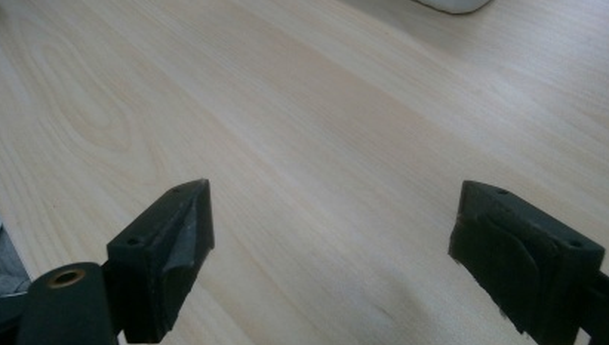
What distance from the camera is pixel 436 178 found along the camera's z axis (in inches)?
6.11

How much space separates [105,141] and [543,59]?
0.262m

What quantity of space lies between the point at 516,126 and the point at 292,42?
0.143m

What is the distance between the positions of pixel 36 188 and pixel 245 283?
121 mm

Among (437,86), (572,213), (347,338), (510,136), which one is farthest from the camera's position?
(437,86)

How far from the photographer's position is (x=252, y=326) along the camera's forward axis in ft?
0.402

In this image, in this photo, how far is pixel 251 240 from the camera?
142 mm

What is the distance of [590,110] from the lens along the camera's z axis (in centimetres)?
17.5

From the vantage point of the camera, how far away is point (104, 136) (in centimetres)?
17.7

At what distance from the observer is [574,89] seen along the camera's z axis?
0.602 ft

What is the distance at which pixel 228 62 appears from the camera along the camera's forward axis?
20.7 cm

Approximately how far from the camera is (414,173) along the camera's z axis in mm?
157

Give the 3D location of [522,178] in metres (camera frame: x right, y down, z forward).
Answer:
(0.104, 0.003, 0.153)

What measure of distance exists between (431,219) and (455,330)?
0.149 feet

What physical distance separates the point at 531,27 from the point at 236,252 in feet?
0.778

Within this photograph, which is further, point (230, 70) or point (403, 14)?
point (403, 14)

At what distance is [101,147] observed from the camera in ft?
0.568

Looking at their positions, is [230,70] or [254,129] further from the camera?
[230,70]

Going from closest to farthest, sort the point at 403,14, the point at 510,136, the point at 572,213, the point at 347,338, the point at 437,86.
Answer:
the point at 347,338, the point at 572,213, the point at 510,136, the point at 437,86, the point at 403,14

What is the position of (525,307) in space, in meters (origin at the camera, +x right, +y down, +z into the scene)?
(0.049, 0.030, 0.071)

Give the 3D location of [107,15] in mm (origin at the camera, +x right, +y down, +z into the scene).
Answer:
(-150, -119, 242)

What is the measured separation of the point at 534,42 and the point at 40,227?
11.77 inches

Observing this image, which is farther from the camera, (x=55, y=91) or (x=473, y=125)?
(x=55, y=91)
